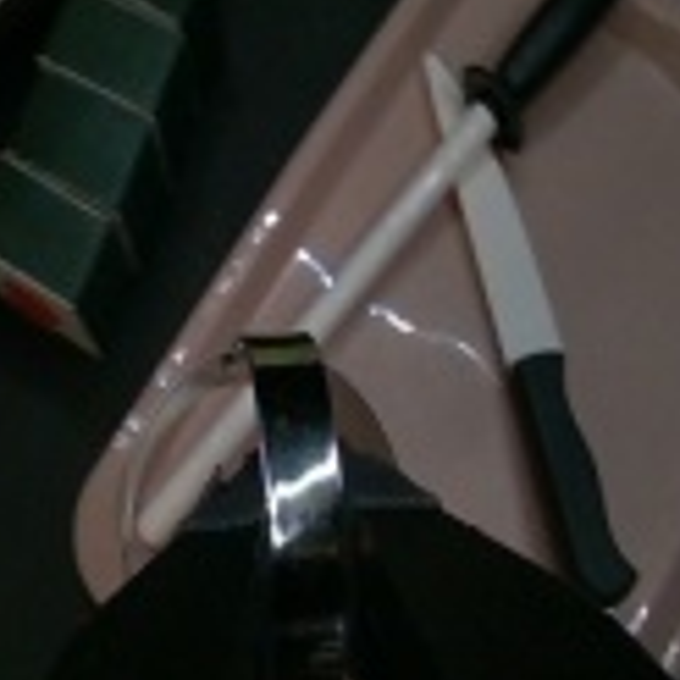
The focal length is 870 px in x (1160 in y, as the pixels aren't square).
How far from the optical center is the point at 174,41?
0.756ft

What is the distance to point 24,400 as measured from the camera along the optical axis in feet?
0.792

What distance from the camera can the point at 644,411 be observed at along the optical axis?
0.834 ft

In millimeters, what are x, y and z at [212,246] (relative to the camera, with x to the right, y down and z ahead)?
(-38, -21, 257)

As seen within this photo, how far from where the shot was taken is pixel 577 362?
0.257 metres

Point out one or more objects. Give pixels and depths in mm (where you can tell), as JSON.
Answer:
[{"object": "knife", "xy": [527, 301]}, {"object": "cookie cutter", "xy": [284, 489]}, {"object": "green block", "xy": [91, 113], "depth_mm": 223}]

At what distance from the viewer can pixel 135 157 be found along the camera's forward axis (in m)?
0.221

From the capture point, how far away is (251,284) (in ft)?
0.820

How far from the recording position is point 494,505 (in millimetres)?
247

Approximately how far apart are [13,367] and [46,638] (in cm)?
5.9

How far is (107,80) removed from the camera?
0.226m

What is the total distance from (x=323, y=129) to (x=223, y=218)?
0.035 m

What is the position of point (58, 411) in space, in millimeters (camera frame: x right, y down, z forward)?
(-81, 15, 241)

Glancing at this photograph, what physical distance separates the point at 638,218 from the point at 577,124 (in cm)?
2.8

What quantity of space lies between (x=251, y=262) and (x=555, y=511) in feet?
0.323
